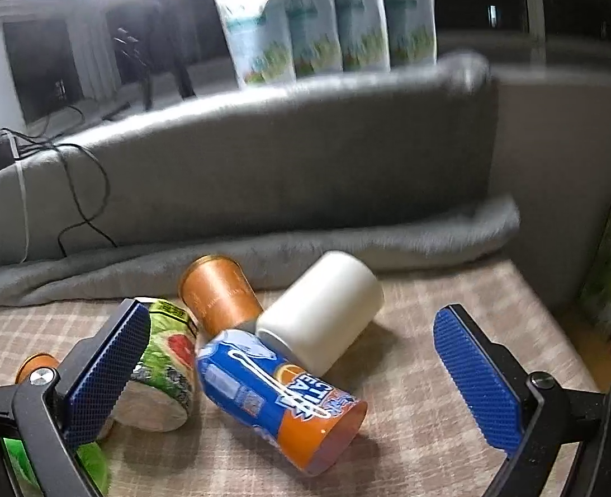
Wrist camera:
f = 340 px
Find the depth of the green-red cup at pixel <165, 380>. 22.7cm.
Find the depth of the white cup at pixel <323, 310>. 26.9cm.
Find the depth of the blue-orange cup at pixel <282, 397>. 21.3cm.
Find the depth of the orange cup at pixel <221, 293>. 31.1cm.
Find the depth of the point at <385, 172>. 37.5cm.
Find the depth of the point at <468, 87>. 31.7cm.
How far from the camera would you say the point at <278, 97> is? 33.4cm.
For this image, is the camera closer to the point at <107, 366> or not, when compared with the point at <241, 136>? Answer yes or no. Yes.
